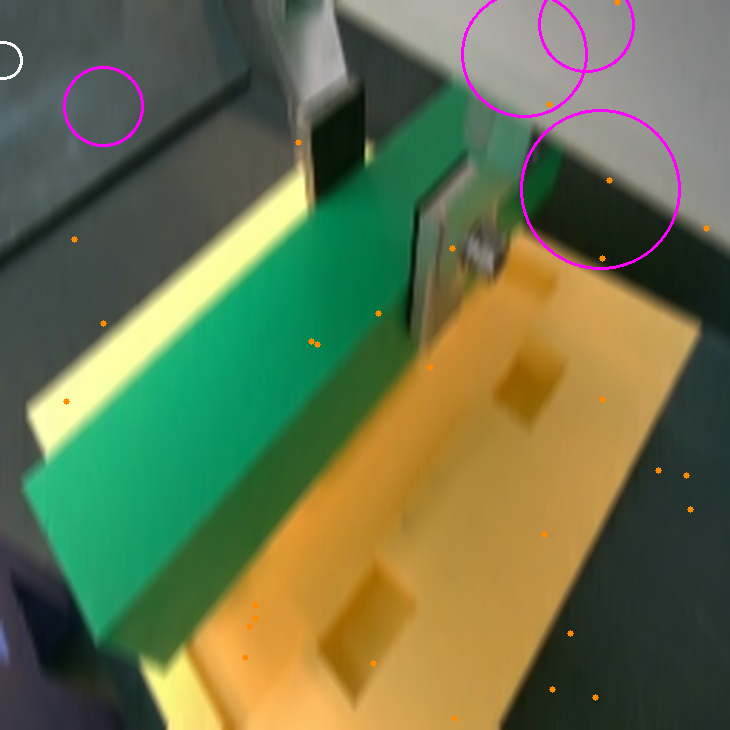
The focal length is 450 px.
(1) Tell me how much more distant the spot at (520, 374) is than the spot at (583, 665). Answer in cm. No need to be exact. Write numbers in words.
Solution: Four centimetres
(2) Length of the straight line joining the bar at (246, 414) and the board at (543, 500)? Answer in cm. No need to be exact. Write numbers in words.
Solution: Eleven centimetres
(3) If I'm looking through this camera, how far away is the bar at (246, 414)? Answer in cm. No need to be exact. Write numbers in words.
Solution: Twelve centimetres
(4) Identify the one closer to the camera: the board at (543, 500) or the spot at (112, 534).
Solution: The spot at (112, 534)
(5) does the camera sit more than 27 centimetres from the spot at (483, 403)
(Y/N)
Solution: N
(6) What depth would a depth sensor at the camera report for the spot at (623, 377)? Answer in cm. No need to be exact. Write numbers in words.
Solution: Nineteen centimetres
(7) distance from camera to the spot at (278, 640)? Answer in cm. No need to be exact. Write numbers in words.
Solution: Seventeen centimetres
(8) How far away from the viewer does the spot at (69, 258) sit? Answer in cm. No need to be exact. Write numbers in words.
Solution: Thirty-eight centimetres
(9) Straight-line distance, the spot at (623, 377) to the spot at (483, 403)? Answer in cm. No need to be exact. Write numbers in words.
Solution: Six centimetres
